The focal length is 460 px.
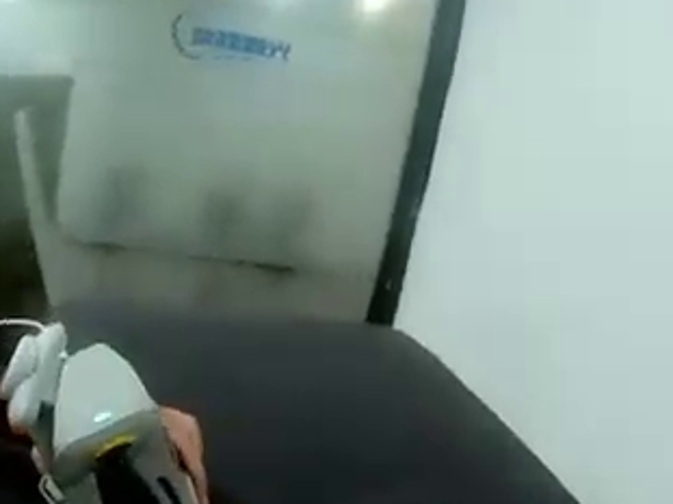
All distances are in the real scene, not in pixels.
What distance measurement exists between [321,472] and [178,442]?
0.200m

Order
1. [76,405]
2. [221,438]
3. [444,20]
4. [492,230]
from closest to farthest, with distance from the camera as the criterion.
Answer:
[76,405], [221,438], [492,230], [444,20]

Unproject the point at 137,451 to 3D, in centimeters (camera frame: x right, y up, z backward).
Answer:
(-12.6, -12.2, -25.0)

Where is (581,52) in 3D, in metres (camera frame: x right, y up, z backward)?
(0.371, 0.320, -0.588)

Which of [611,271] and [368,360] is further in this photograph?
[368,360]

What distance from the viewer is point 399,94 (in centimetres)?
99.6

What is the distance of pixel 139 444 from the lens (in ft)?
0.829

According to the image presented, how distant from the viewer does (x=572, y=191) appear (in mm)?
590

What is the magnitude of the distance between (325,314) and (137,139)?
1.899 ft

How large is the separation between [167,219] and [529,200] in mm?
695

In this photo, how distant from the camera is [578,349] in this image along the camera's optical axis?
0.530m

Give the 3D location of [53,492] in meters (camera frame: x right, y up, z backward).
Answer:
(-0.169, -0.136, -0.207)

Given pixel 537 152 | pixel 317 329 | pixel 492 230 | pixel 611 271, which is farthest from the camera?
pixel 317 329

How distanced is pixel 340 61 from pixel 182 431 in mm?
856

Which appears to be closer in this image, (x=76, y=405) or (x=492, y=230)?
(x=76, y=405)

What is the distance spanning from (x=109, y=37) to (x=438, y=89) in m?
0.712

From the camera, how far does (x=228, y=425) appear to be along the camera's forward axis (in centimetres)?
47.9

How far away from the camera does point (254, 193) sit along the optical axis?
0.959m

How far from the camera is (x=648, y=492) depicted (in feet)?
1.207

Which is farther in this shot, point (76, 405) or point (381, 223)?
point (381, 223)

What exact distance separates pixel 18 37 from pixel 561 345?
44.97 inches

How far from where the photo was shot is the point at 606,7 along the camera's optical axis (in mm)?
530

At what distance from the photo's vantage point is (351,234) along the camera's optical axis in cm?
104.4
